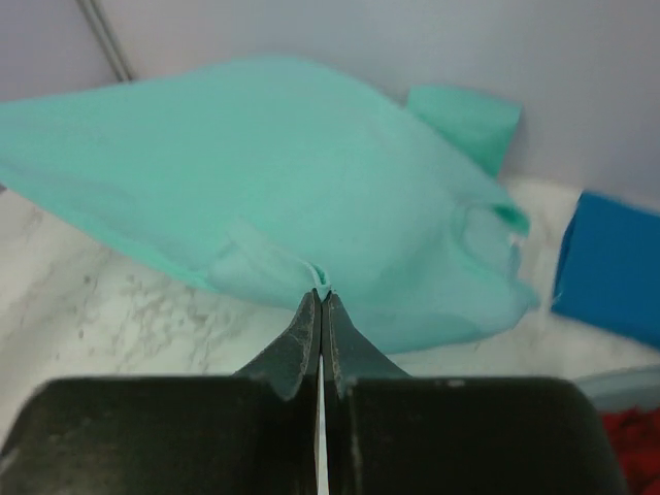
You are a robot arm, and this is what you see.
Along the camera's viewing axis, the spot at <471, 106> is 546 mm out.
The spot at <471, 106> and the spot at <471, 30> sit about 95 mm from each other.
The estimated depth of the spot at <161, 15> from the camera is 709 mm.
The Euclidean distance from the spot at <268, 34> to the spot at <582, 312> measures 588 mm.
